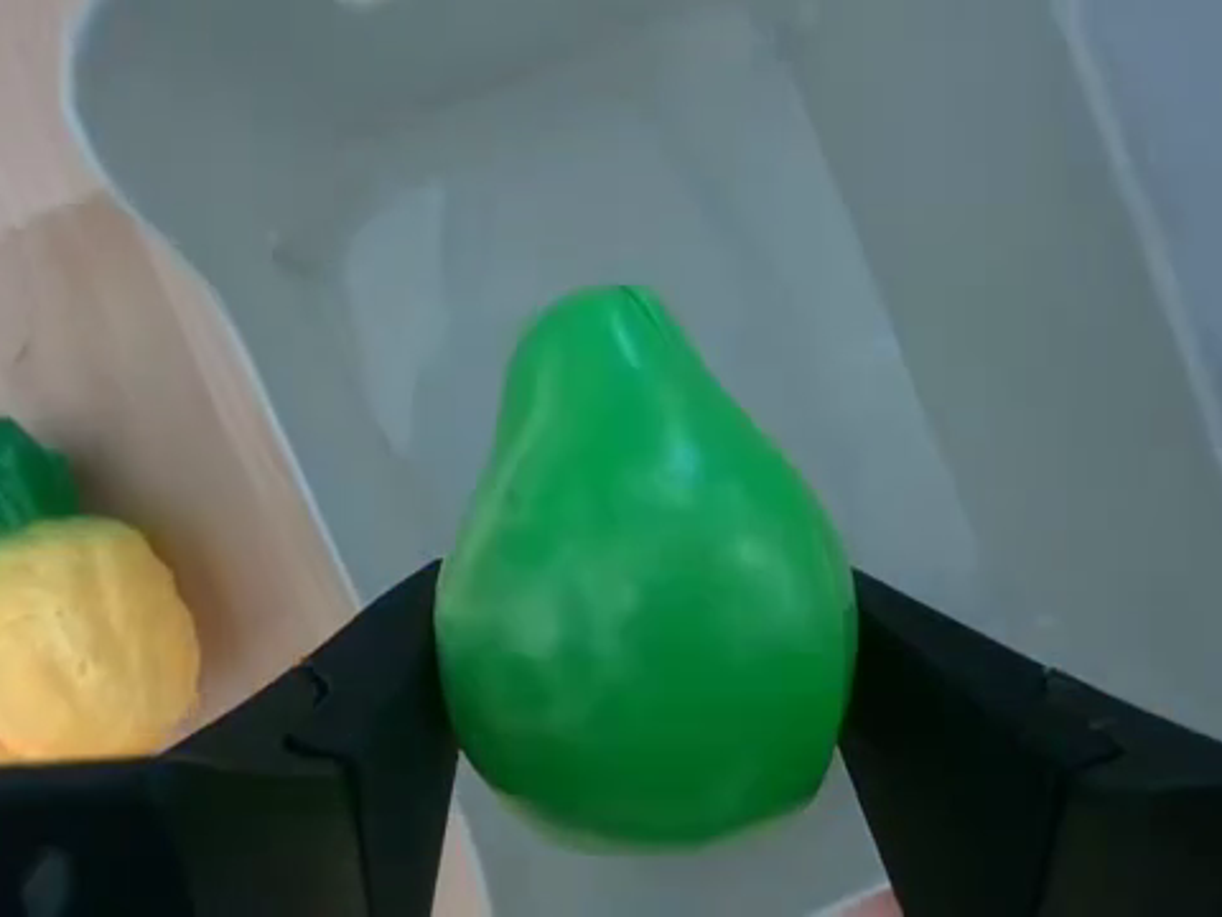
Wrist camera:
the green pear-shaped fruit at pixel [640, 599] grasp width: 4 centimetres.
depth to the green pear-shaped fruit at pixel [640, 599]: 7 centimetres.
